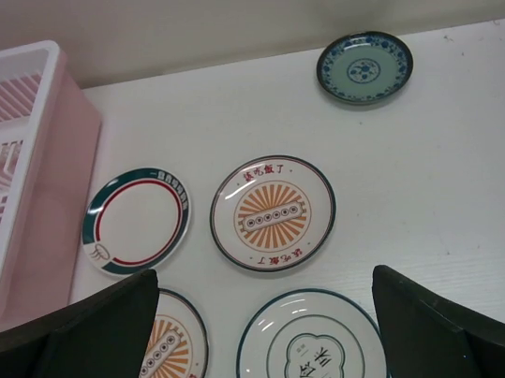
Across, is the teal-rimmed plate @ (x=137, y=220) bigger than 40 centimeters? True or false?
False

Quick one: the grey-pattern plate @ (x=313, y=367) or the teal-rimmed plate @ (x=137, y=220), which is farther out from the camera?
The teal-rimmed plate

Let me check the distance from the teal-rimmed plate @ (x=137, y=220) to the grey-pattern plate @ (x=313, y=367).
34.1 centimeters

